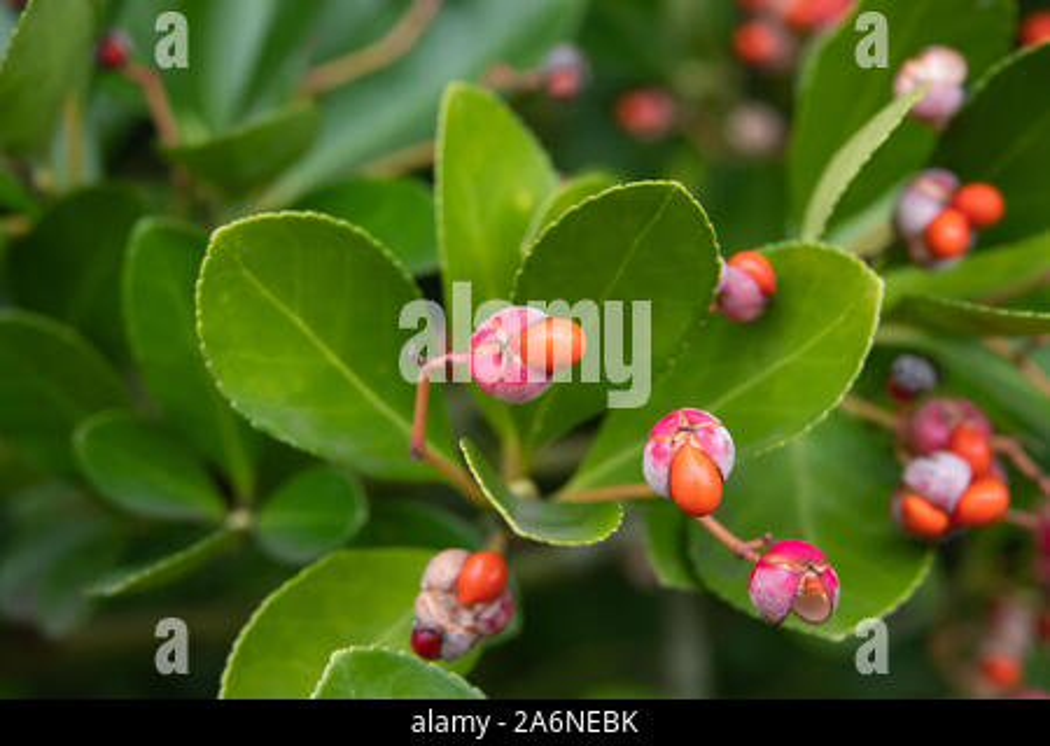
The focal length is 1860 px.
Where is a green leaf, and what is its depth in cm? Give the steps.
Pixel: (759, 364)
Endpoints: (568, 488), (880, 283)
Span in pixels = √((880 - 568)² + (488 - 283)²) = 373 px
Actual span ≈ 4.0 cm
Distance = focal length × actual span / span in pixels = 1860 × 4.0 / 373 = 19.9 cm
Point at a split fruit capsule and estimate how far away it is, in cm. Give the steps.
Pixel: (523, 353)
Endpoints: (472, 371), (582, 329)
Span in pixels = √((582 - 472)² + (371 - 329)²) = 118 px
Actual span ≈ 1.1 cm
Distance = focal length × actual span / span in pixels = 1860 × 1.1 / 118 = 17.3 cm
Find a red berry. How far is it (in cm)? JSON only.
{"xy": [694, 481], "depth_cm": 17.8}
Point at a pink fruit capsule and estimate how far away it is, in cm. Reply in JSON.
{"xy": [677, 439], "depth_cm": 18.2}
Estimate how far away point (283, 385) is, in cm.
20.0
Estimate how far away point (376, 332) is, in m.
0.20
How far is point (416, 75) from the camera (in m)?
0.27
